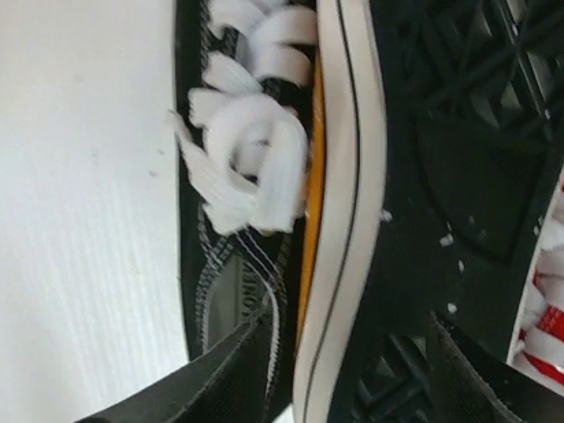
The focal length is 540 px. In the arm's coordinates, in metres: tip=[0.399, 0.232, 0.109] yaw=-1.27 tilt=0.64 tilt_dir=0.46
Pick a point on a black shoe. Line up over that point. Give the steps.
Black shoe: at (247, 34)
Where the gripper would land: (344, 322)
Offset right in the image ≈ -0.035 m
Offset up in the image ≈ 0.081 m
Image right, in the arm's axes = (cos(yaw), sin(yaw)) = (cos(-1.27), sin(-1.27)) = (0.296, -0.955)
Image up, in the arm's axes = (-sin(yaw), cos(yaw)) = (0.955, 0.296)
Move = offset right × image right + offset up × image up = -0.035 × (0.296, -0.955) + 0.081 × (0.955, 0.296) = (0.067, 0.057) m
Target = tip + move = (0.399, 0.232) + (0.067, 0.057) = (0.466, 0.289) m
Length of the move = √(0.067² + 0.057²) = 0.088 m
Lined up already (within 0.02 m)? 0.088 ≥ 0.02, so no
